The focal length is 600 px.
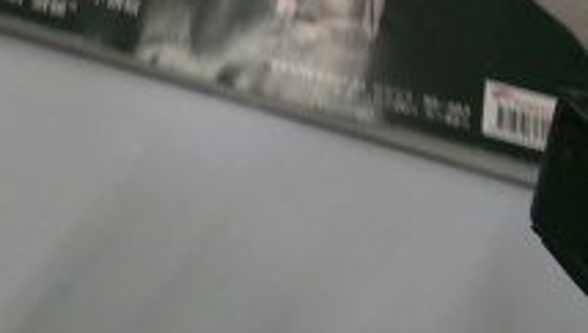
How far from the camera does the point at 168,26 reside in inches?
5.98

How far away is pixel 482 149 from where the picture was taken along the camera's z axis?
153 mm

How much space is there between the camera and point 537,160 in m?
0.155

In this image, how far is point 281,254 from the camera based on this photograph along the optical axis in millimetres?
138

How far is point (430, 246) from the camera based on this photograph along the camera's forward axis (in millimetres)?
145

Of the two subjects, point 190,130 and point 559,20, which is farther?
point 559,20

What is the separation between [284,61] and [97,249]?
0.066 m

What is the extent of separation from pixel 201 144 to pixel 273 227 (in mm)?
26

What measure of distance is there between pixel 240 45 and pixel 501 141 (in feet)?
0.226

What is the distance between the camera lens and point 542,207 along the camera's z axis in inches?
3.67

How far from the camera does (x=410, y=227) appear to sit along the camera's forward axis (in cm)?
14.5

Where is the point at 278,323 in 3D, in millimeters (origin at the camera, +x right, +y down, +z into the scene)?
(-4, 34, 134)

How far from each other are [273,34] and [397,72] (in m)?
0.033

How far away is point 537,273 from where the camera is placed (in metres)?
0.147

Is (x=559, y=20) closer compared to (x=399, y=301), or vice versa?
(x=399, y=301)

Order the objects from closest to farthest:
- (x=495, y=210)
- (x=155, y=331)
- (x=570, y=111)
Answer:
(x=570, y=111) → (x=155, y=331) → (x=495, y=210)

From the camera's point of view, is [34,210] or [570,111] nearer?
[570,111]

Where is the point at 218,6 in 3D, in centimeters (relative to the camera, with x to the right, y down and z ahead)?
(-2.0, -4.3, 15.6)

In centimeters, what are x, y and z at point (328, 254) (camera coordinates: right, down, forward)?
(0.7, 2.0, 14.0)

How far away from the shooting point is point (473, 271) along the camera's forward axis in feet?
0.474

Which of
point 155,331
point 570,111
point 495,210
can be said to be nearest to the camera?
point 570,111

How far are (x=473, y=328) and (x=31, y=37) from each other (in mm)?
127
